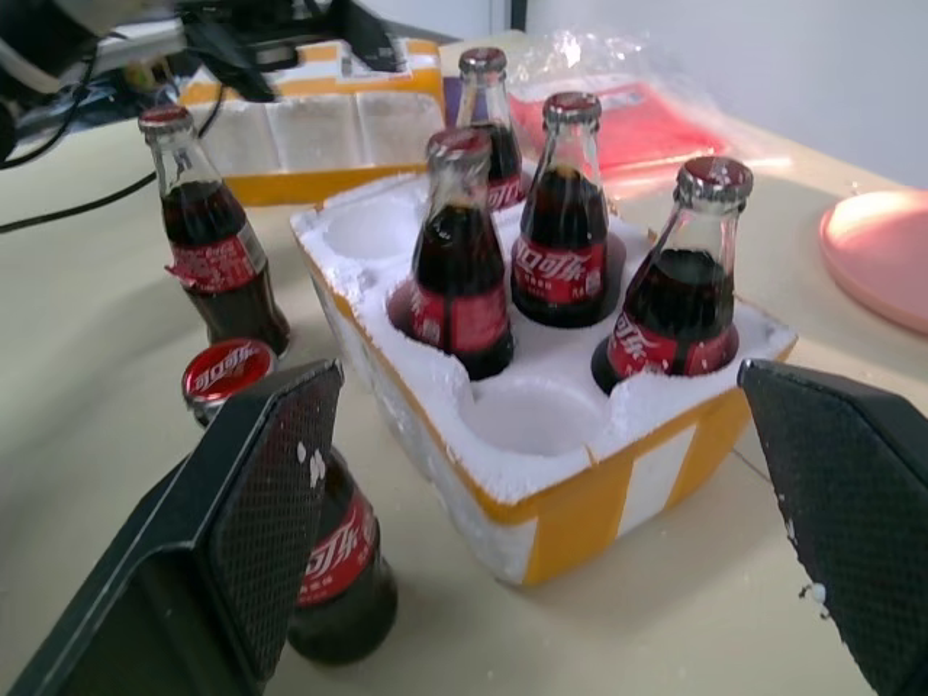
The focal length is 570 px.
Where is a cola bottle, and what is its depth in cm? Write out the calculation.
Location: (221, 261)
Opposite edges: (172, 253), (245, 217)
Apparent size = √((245 - 172)² + (253 - 217)²) = 81 px
Actual size ≈ 4.8 cm
Distance = focal length · actual size / apparent size = 570 · 4.8 / 81 = 33.8 cm
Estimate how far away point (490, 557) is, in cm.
26.6
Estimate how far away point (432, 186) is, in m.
0.259
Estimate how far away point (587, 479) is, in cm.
22.8
